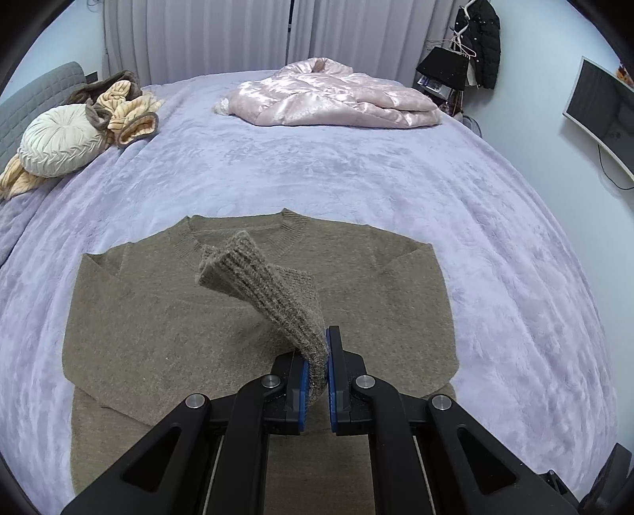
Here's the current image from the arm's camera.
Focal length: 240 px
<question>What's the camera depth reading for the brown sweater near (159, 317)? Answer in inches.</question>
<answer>8.5</answer>
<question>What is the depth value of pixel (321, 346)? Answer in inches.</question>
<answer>3.9</answer>
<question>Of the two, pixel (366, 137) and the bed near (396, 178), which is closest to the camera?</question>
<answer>bed near (396, 178)</answer>
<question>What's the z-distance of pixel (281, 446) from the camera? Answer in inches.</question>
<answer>6.3</answer>
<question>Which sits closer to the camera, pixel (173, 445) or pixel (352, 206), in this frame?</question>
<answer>pixel (173, 445)</answer>
